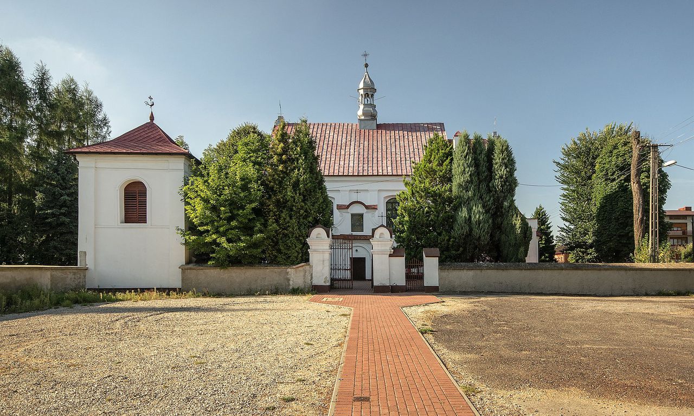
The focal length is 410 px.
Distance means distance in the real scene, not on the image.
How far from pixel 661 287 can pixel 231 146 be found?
21.2 meters

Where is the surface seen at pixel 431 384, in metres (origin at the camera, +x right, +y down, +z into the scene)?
(1.15, 2.39, 5.58)

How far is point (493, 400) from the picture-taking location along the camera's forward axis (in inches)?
197

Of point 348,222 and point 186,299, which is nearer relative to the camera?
point 186,299

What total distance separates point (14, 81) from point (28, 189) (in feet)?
23.2

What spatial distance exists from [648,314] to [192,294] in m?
15.9

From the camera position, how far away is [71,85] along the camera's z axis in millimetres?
32469

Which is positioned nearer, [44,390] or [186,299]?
[44,390]

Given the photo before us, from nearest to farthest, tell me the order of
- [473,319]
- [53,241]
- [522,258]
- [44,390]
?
[44,390] → [473,319] → [522,258] → [53,241]

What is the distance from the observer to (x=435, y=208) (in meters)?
20.2

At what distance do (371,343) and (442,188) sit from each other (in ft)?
44.8

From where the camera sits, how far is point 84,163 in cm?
1950

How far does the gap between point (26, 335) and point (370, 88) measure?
29.9 meters

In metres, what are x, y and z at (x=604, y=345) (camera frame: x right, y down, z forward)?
(4.84, 2.58, 7.71)

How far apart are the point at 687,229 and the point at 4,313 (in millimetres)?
66178

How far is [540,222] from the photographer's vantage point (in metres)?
34.0

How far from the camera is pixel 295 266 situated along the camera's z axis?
17.4m

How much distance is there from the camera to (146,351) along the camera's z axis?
736cm

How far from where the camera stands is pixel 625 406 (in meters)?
4.84

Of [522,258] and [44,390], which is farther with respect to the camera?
[522,258]

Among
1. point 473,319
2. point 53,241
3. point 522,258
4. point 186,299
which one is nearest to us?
point 473,319

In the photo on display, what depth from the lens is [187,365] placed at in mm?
6488

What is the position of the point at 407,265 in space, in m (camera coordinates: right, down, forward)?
(2.74, 2.57, 18.48)
